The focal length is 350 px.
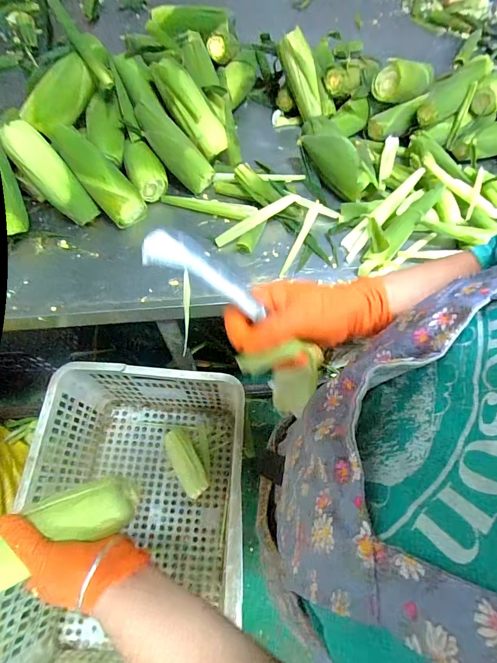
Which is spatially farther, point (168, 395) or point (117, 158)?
point (168, 395)

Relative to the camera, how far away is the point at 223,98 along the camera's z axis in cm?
76.3

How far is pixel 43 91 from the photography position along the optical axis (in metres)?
0.62

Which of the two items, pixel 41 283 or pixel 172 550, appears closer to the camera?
pixel 41 283

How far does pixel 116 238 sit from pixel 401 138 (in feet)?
2.20

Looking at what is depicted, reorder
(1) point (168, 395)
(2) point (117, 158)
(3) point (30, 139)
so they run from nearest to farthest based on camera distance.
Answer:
(3) point (30, 139) → (2) point (117, 158) → (1) point (168, 395)

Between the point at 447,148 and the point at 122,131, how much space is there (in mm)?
712

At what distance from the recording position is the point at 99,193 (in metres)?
0.66

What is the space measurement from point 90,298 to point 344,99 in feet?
2.31

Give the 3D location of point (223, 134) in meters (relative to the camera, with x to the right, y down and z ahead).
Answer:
(-0.052, -0.419, 0.745)

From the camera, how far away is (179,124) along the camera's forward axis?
2.331 feet

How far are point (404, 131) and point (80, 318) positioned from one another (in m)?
0.81

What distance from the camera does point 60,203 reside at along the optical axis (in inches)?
26.14

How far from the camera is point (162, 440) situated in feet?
3.21

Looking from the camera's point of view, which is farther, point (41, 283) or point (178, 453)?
point (178, 453)

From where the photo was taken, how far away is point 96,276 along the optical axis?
2.140 ft

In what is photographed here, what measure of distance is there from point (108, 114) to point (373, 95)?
0.58 m

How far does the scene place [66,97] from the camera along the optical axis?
2.098 ft

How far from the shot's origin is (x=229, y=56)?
803mm

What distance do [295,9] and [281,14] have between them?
5.0 centimetres

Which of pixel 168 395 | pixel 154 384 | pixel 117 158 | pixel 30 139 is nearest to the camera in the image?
pixel 30 139

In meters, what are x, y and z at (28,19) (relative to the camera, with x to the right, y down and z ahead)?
(-0.608, -0.861, 0.968)

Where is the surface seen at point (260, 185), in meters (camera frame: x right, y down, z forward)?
(0.024, -0.295, 0.707)
